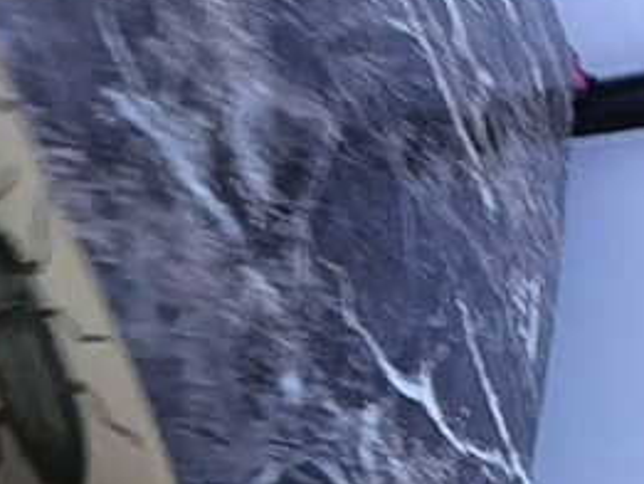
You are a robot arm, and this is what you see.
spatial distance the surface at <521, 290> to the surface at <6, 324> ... 30.8 cm
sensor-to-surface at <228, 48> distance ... 19.7 cm
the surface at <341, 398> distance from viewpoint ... 22.5 cm
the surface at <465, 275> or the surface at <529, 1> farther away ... the surface at <529, 1>
